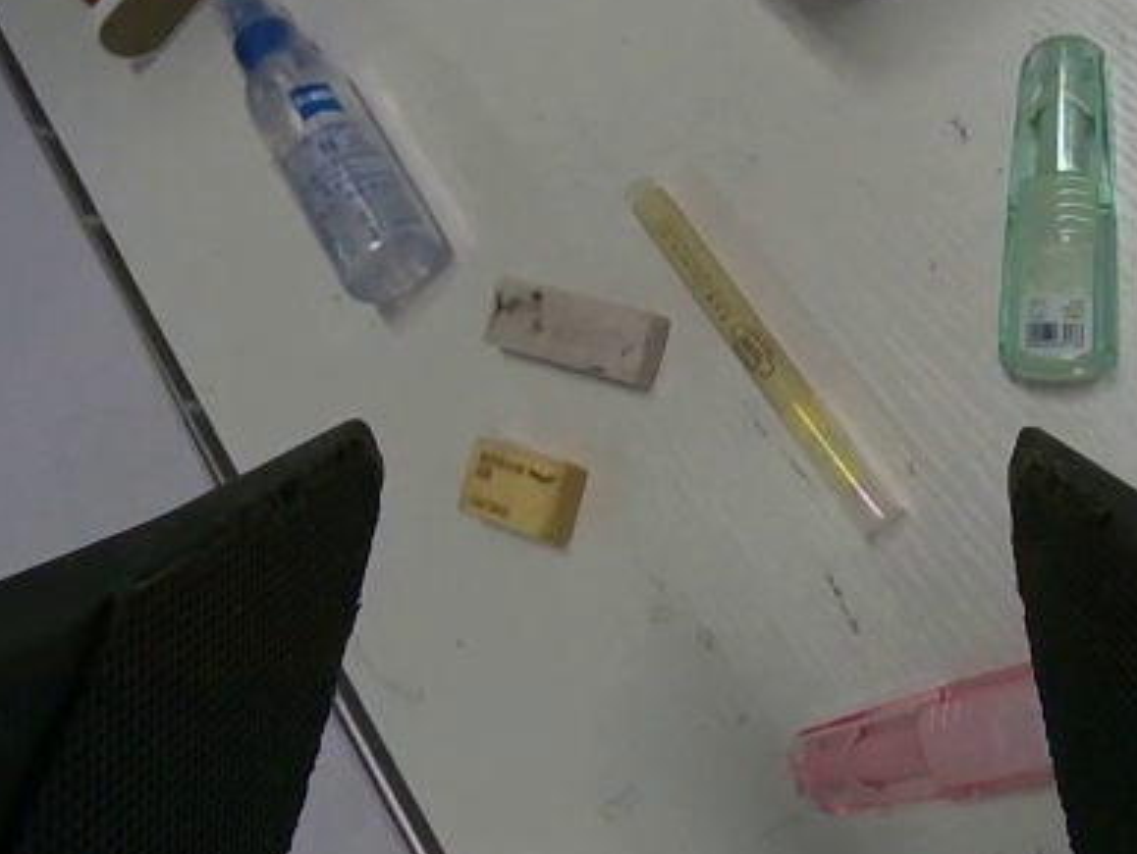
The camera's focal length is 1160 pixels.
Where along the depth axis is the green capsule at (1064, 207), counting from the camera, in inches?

10.7

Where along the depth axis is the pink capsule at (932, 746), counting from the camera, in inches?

10.6

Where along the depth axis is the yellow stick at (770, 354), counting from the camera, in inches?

12.0

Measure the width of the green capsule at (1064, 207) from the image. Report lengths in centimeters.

2.5

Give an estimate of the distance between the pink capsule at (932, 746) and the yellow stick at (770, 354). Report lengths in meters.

0.104

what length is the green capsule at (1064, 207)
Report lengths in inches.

3.4

